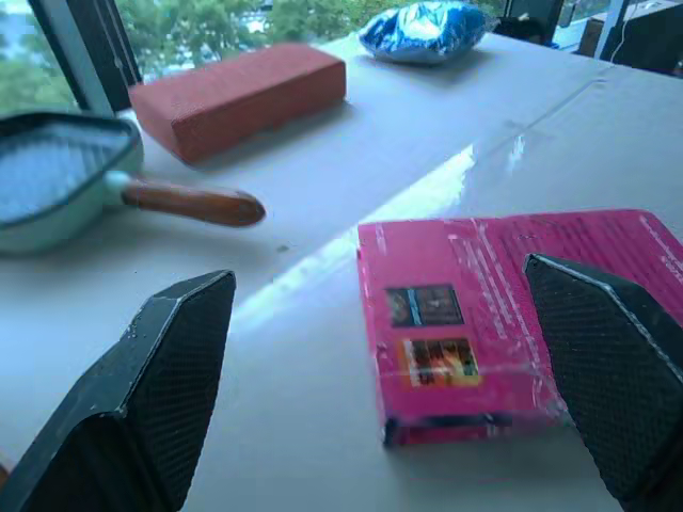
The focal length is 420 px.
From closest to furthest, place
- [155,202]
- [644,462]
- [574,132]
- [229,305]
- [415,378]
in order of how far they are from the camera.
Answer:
[644,462] < [229,305] < [415,378] < [155,202] < [574,132]

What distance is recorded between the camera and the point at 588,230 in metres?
0.231

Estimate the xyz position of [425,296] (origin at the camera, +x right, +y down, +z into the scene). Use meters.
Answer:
(0.041, 0.019, 0.207)

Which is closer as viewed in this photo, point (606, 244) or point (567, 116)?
point (606, 244)

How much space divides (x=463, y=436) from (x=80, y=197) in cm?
28.1

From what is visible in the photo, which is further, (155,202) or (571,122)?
(571,122)

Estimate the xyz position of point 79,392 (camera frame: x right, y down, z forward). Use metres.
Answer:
(-0.039, 0.020, 0.062)

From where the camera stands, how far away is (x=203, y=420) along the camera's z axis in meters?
0.079

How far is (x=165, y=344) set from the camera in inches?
2.62

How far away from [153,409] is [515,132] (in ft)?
1.461

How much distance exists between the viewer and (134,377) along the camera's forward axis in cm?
6.0

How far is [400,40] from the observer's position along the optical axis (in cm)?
54.7

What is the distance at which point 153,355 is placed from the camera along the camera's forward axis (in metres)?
0.063

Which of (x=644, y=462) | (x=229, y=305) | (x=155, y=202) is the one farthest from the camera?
(x=155, y=202)

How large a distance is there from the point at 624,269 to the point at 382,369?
5.25 inches

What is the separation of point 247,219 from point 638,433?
0.247 metres

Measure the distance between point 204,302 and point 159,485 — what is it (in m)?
0.032

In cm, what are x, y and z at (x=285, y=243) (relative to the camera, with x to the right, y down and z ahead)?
(-3.9, -1.0, 29.2)

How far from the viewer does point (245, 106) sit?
1.314 feet

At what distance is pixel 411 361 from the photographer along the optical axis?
0.604 feet

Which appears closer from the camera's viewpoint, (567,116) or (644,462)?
(644,462)

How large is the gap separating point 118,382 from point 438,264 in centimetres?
18.2

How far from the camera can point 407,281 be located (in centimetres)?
21.7
